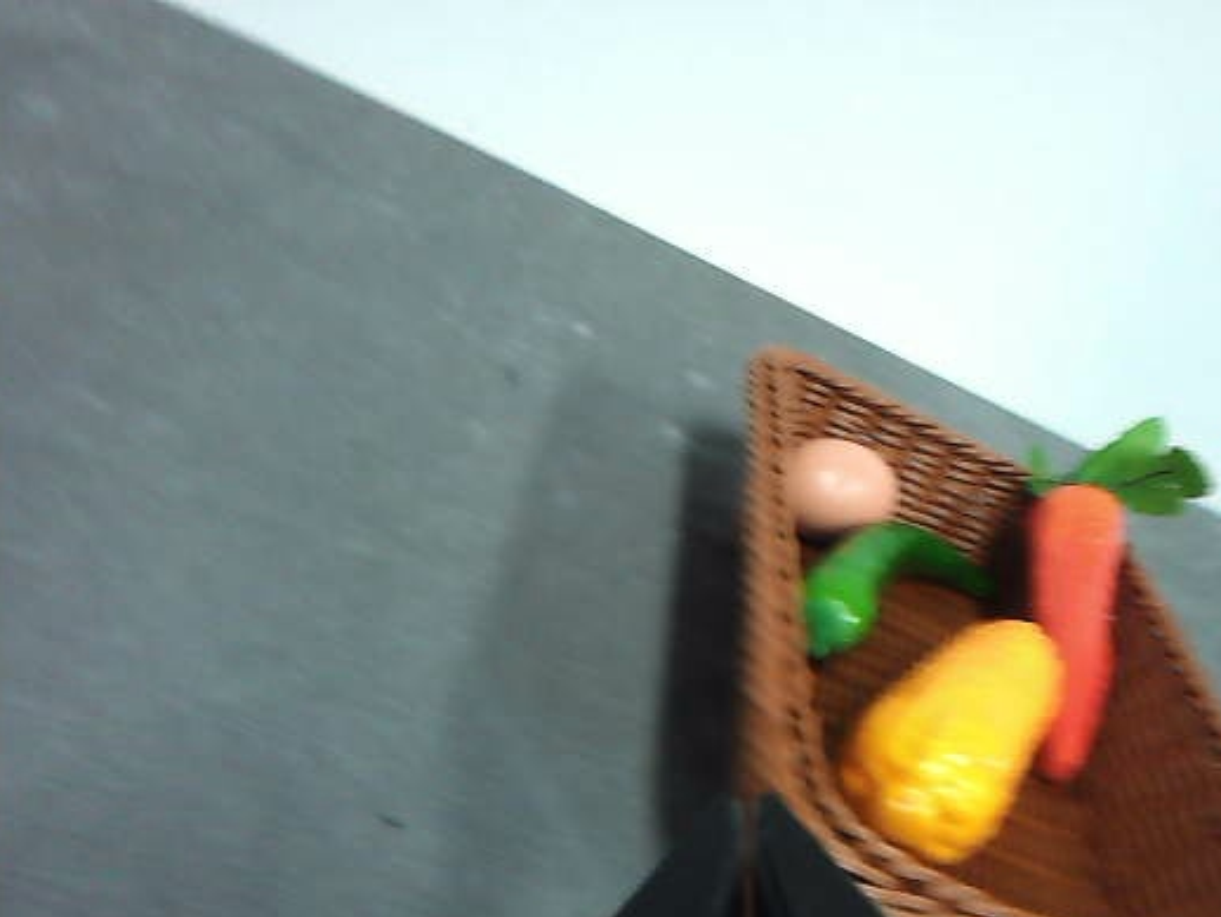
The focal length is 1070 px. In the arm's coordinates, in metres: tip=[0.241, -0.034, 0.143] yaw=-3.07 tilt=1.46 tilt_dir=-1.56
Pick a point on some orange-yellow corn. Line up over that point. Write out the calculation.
Orange-yellow corn: pixel (944, 748)
Spot straight below the gripper: below the picture
Gap right in the picture ≈ 0.090 m
Gap up in the picture ≈ 0.139 m
Picture right, in the arm's axes = (cos(yaw), sin(yaw)) = (cos(-3.07), sin(-3.07)) = (-0.997, -0.072)
Picture up, in the arm's axes = (-sin(yaw), cos(yaw)) = (0.072, -0.997)
Move = gap right × picture right + gap up × picture up = 0.090 × (-0.997, -0.072) + 0.139 × (0.072, -0.997) = (-0.080, -0.145) m
New position = tip + move = (0.241, -0.034) + (-0.080, -0.145) = (0.161, -0.179) m
Distance to move = √((-0.080)² + (-0.145)²) = 0.166 m
Lined up to begin with (within 0.02 m)? 0.166 ≥ 0.02, so no
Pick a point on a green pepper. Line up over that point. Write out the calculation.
Green pepper: pixel (842, 588)
Spot straight below the gripper: below the picture
Gap right in the picture ≈ 0.070 m
Gap up in the picture ≈ 0.224 m
Picture right, in the arm's axes = (cos(yaw), sin(yaw)) = (cos(-3.07), sin(-3.07)) = (-0.997, -0.072)
Picture up, in the arm's axes = (-sin(yaw), cos(yaw)) = (0.072, -0.997)
Move = gap right × picture right + gap up × picture up = 0.070 × (-0.997, -0.072) + 0.224 × (0.072, -0.997) = (-0.054, -0.228) m
New position = tip + move = (0.241, -0.034) + (-0.054, -0.228) = (0.187, -0.262) m
Distance to move = √((-0.054)² + (-0.228)²) = 0.234 m
Lined up to begin with (within 0.02 m)? 0.234 ≥ 0.02, so no
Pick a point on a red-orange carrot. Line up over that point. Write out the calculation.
Red-orange carrot: pixel (1078, 531)
Spot straight below the gripper: below the picture
Gap right in the picture ≈ 0.172 m
Gap up in the picture ≈ 0.306 m
Picture right, in the arm's axes = (cos(yaw), sin(yaw)) = (cos(-3.07), sin(-3.07)) = (-0.997, -0.072)
Picture up, in the arm's axes = (-sin(yaw), cos(yaw)) = (0.072, -0.997)
Move = gap right × picture right + gap up × picture up = 0.172 × (-0.997, -0.072) + 0.306 × (0.072, -0.997) = (-0.149, -0.317) m
New position = tip + move = (0.241, -0.034) + (-0.149, -0.317) = (0.092, -0.351) m
Distance to move = √((-0.149)² + (-0.317)²) = 0.350 m
Lined up to begin with (within 0.02 m)? 0.350 ≥ 0.02, so no
